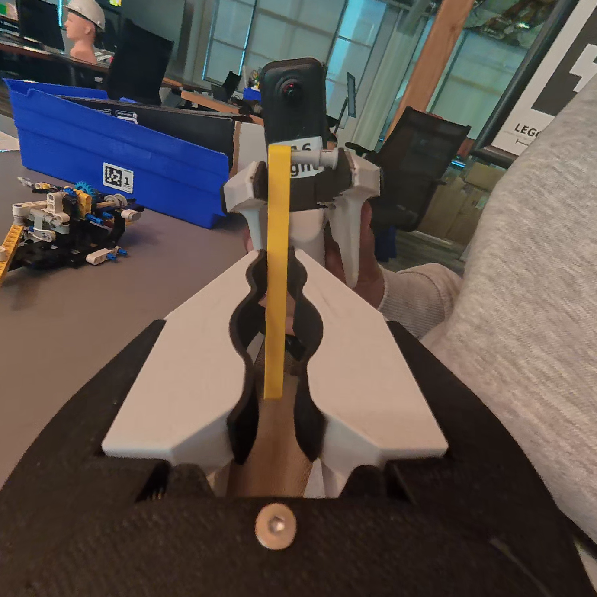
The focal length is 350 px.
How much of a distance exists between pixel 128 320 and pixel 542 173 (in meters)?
0.286

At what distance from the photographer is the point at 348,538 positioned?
5.0 centimetres

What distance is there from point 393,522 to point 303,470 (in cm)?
17.5

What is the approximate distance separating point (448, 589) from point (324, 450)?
1.23 inches

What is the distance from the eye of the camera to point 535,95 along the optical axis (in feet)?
1.838

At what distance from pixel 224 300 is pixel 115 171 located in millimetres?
433

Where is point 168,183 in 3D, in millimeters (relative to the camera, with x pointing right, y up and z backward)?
(-171, 149, -438)

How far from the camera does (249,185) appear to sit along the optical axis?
0.398 feet

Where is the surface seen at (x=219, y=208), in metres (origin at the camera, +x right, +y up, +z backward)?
(-0.106, 0.120, -0.451)

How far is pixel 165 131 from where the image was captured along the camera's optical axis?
45.6cm

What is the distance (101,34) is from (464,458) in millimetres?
3710

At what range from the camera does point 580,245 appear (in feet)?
0.554

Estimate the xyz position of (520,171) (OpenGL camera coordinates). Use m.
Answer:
(0.129, 0.074, -0.209)

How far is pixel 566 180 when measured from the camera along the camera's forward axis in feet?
0.597

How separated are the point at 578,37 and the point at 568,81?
2.20 inches

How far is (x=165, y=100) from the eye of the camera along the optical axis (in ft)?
13.012

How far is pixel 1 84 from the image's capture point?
3899 millimetres

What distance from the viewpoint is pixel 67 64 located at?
2023mm
